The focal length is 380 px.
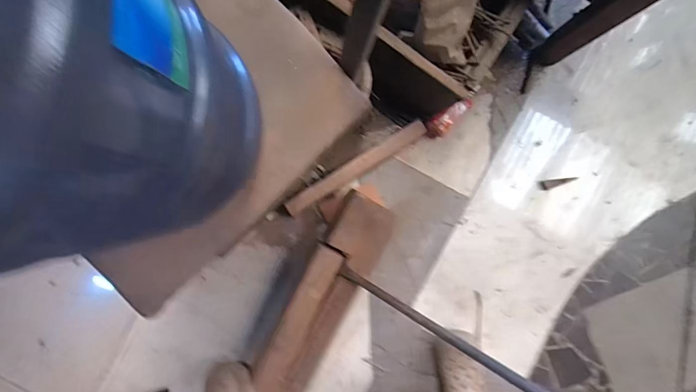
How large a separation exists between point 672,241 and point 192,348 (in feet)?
4.13

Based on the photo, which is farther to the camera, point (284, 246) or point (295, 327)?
point (284, 246)

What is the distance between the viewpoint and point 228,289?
3.120 ft

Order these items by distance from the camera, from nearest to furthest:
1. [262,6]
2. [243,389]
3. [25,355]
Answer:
[262,6], [243,389], [25,355]

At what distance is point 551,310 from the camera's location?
3.127 ft

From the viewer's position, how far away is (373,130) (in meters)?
0.94

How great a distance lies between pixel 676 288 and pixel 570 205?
33.9cm

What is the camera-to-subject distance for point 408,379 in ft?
3.13

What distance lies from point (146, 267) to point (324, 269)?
0.42m

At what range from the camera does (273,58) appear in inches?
18.58

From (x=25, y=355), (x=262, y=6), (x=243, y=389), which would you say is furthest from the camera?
(x=25, y=355)

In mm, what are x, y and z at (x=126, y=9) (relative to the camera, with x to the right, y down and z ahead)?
(-113, -95, 192)

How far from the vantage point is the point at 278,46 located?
0.47 metres

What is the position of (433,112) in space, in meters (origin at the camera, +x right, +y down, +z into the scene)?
(0.203, -0.197, 0.894)

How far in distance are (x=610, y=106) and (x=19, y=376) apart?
5.309 ft

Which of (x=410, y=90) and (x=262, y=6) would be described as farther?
(x=410, y=90)

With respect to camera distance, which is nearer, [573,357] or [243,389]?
[243,389]

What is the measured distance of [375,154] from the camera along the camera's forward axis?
923mm

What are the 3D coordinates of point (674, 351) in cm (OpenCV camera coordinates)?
(84.9, 40.5, 97.8)

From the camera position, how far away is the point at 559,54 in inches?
35.61

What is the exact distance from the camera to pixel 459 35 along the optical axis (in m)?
0.66

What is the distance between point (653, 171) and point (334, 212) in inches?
32.51

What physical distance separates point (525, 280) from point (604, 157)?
36.8 centimetres
